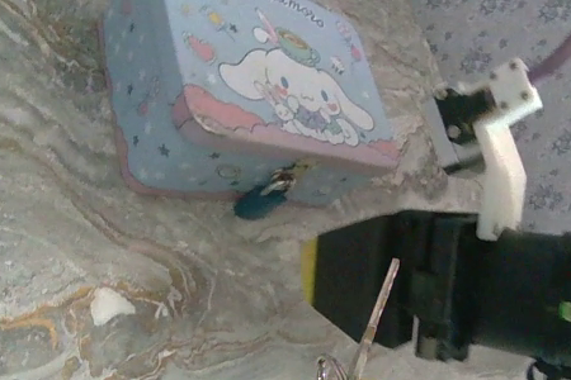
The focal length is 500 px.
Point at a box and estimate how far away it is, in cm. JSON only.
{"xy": [242, 85], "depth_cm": 26.3}
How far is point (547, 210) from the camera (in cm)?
73.7
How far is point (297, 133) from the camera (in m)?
0.282
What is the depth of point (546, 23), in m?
0.688
